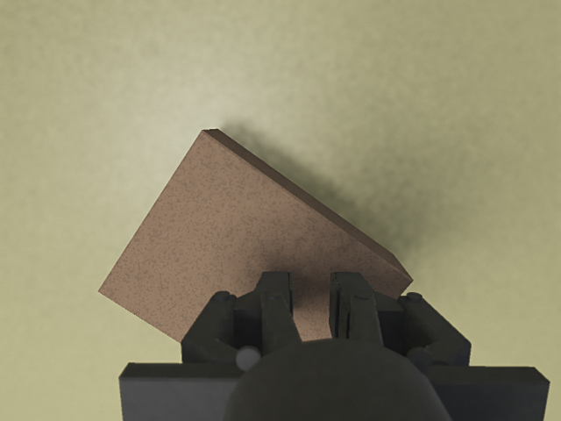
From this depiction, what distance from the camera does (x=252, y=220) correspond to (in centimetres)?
14.0

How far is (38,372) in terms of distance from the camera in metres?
0.194

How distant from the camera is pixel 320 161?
0.542ft

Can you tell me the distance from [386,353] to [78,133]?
0.158 metres

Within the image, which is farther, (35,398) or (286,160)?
(35,398)

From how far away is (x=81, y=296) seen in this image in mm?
184

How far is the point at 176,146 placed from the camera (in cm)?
16.5

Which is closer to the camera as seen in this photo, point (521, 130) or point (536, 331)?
point (521, 130)

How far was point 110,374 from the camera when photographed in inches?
7.62

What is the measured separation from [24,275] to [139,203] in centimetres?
7.0

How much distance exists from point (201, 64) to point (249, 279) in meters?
0.092

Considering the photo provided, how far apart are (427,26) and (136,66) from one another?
4.82 inches

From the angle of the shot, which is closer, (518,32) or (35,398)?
(518,32)

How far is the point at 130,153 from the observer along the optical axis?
16.7 cm

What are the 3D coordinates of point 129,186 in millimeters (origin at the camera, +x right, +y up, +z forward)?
(-69, 11, 170)

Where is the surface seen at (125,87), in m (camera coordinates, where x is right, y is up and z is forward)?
(-0.067, 0.053, 0.160)

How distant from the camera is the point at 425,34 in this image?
0.499ft

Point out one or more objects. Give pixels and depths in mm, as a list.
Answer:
- box (238, 239): 142 mm
